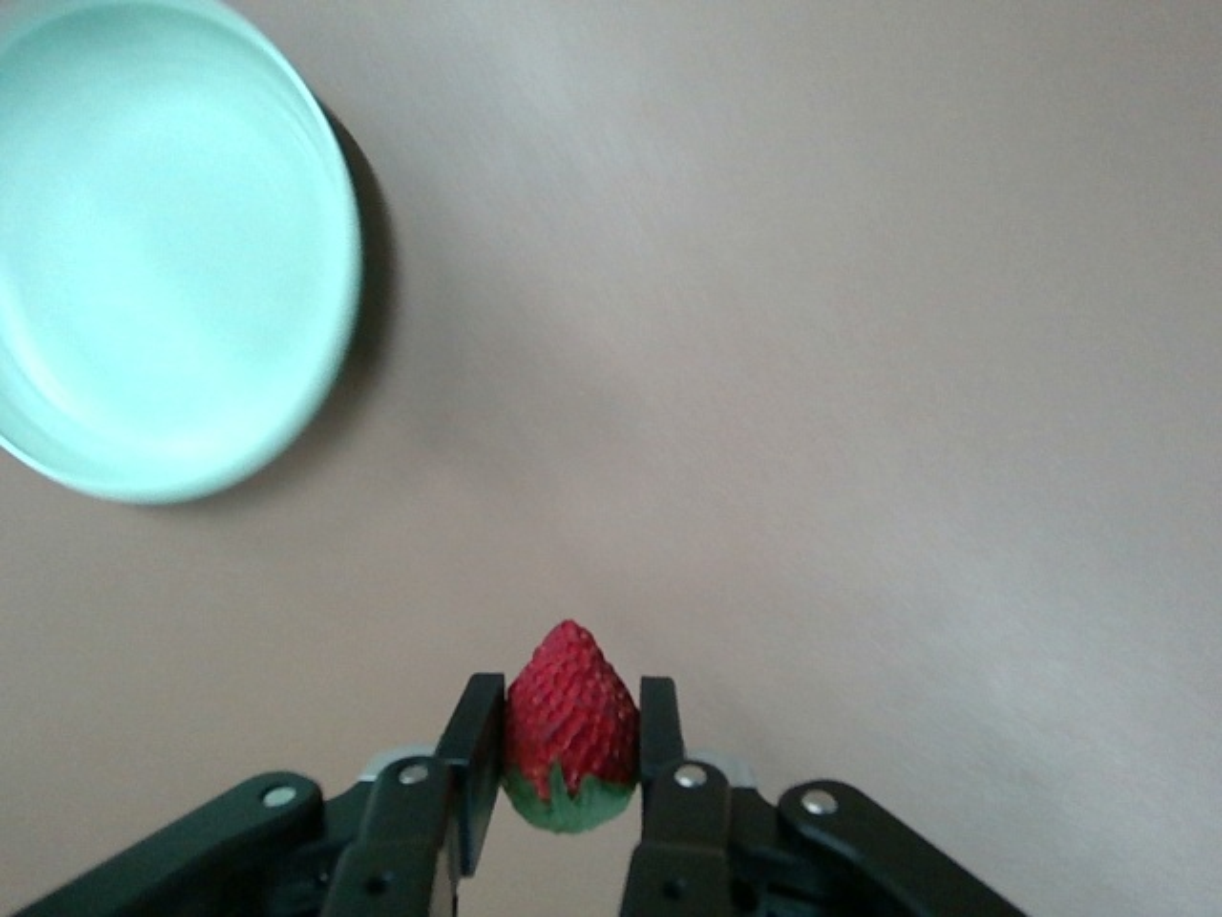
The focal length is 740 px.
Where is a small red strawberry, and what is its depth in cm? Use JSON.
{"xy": [569, 711], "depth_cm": 14.4}
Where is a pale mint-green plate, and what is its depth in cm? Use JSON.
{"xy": [180, 234], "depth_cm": 30.9}
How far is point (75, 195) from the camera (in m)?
0.313
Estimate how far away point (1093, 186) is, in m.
0.263
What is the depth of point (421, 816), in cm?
10.7
